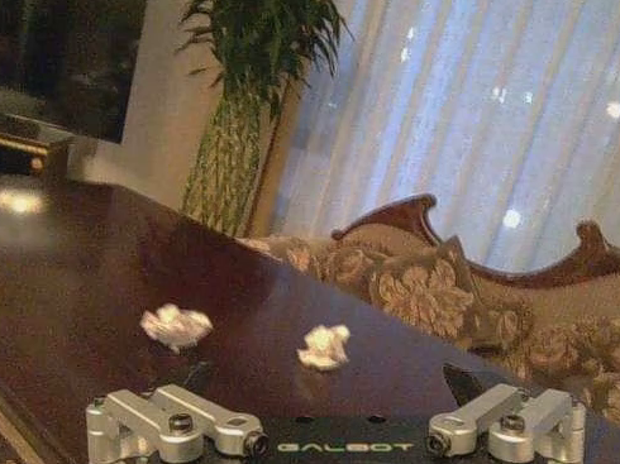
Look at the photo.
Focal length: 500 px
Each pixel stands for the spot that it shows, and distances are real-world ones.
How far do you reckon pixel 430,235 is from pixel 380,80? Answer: 1.17 m
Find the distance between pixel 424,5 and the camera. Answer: 2.57 m
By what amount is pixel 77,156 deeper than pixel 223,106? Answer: 0.35 m
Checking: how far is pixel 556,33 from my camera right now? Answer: 2.24 m
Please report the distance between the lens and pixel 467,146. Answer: 2.47 m
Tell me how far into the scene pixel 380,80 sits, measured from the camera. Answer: 2.72 m
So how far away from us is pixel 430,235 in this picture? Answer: 1.91 m
